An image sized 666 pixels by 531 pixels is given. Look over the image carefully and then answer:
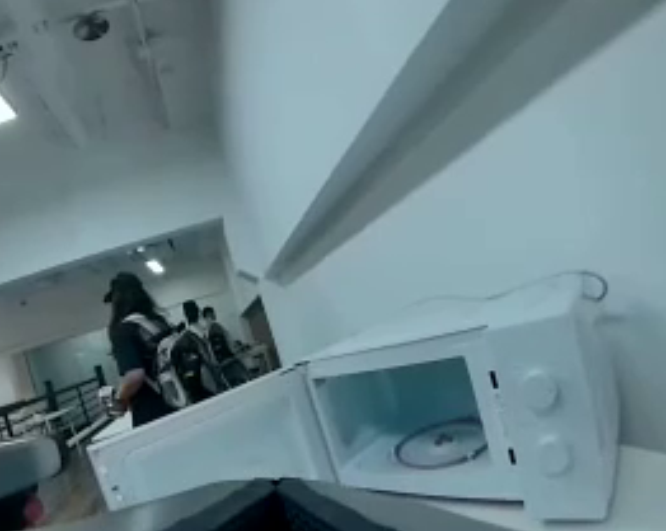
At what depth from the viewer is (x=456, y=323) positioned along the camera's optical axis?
1.683 ft

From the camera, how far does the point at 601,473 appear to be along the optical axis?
338mm

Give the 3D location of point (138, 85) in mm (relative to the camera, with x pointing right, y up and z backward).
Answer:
(-1555, 1516, -2778)

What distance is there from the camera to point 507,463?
1.439 ft

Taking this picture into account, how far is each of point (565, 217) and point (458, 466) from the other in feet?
1.50

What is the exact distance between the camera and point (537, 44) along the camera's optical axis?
0.58m

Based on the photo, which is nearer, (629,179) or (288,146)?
(629,179)

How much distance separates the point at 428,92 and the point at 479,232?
1.111ft

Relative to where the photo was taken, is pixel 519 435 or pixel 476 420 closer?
pixel 519 435

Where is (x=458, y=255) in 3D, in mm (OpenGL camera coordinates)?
(322, 28, -974)

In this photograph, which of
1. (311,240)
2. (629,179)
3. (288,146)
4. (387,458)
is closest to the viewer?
(629,179)

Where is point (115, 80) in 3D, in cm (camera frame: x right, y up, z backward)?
(-166.8, 150.1, -260.4)

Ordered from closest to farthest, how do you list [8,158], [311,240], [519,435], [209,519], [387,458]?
1. [209,519]
2. [519,435]
3. [387,458]
4. [311,240]
5. [8,158]

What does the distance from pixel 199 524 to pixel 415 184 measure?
3.522 feet

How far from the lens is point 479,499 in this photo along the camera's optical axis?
0.48 meters

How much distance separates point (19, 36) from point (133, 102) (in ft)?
4.19

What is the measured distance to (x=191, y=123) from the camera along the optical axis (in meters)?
3.39

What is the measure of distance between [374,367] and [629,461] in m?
0.39

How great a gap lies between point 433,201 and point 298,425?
2.219 feet

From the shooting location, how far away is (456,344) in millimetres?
467

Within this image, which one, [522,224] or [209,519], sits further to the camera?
[522,224]

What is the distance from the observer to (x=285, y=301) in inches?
125.05

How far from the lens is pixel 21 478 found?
0.470 feet
